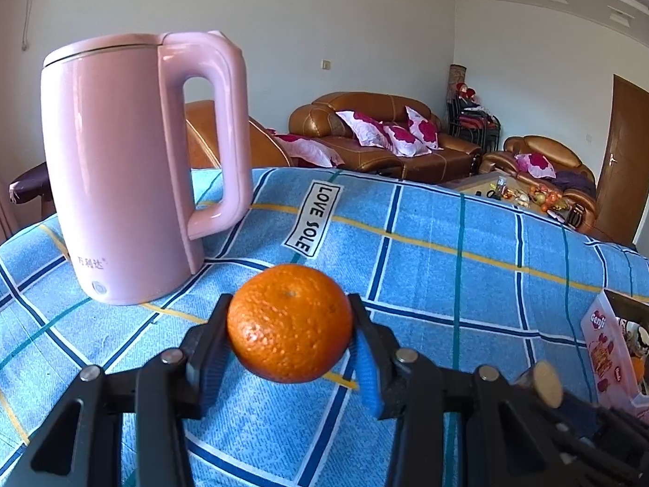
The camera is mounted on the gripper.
Operator: If the image were flipped only top to bottom, which side of the pink jug would the orange near (x=290, y=323) be on, right or left?
Robot: right
Operator: Does the right side of the frame lie nearer to the pink jug than the left side does?
Robot: no
Operator: If you cut the picture in two and binned the half with the part of the blue checked cloth near (x=472, y=281), which half, left or right, did you bin?
Robot: right
Operator: Which wording, closer to or farther from, turns 'the orange near (x=290, y=323) is ___ the lens than the pink jug' into a correct statement?
Robot: closer to
Operator: For a loop over y counting down from height-1 in top-left-origin pixel coordinates, which is reached first, the orange near (x=290, y=323) or the pink jug?
Robot: the orange
Operator: If someone viewed this photo upside down, would the pink jug look lower than the orange near (x=290, y=323) to them?
Robot: yes
